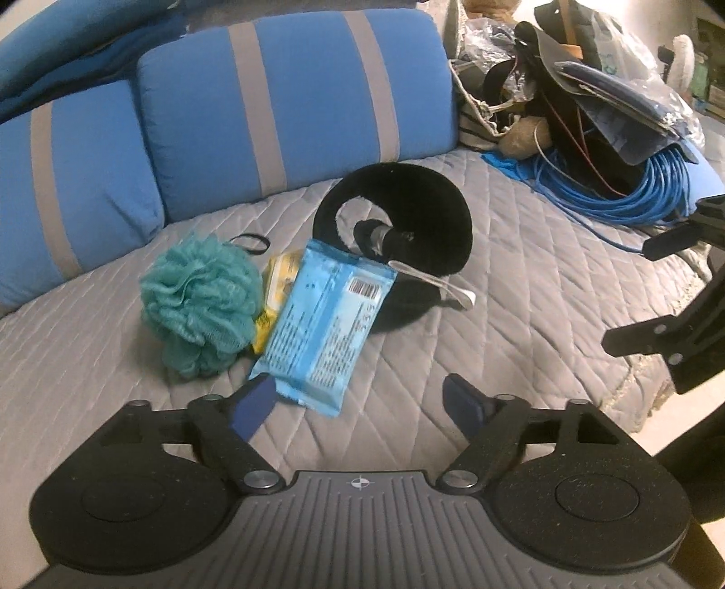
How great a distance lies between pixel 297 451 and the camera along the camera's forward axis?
0.741 ft

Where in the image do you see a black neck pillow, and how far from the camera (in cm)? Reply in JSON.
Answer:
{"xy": [408, 213], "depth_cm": 33.8}

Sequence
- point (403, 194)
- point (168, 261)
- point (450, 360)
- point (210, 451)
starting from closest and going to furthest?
1. point (210, 451)
2. point (168, 261)
3. point (450, 360)
4. point (403, 194)

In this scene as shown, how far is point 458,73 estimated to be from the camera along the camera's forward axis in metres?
0.579

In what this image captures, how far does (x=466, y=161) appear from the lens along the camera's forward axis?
0.606m

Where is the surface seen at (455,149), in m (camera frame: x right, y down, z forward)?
(0.205, -0.327, 0.648)

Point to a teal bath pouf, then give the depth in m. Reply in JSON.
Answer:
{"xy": [200, 304], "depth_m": 0.230}

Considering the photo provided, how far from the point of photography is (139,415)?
0.079m

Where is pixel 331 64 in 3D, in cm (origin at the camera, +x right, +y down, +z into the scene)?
(-4.9, -40.9, 47.2)

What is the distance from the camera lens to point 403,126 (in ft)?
1.865

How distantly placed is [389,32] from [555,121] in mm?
357

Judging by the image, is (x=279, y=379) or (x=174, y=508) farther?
(x=279, y=379)

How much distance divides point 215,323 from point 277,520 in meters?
0.208

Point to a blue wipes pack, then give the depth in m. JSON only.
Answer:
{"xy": [325, 320], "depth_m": 0.263}

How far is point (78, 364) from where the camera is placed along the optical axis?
294 mm

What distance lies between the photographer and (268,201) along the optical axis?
21.34 inches

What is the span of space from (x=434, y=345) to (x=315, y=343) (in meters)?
0.106

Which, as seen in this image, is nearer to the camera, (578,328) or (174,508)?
(174,508)

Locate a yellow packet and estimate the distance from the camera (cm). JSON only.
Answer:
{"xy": [275, 294], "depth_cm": 29.8}

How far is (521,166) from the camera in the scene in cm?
56.6

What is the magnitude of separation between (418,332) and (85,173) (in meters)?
0.545

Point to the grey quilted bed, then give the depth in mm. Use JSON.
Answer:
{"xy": [521, 290], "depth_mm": 328}
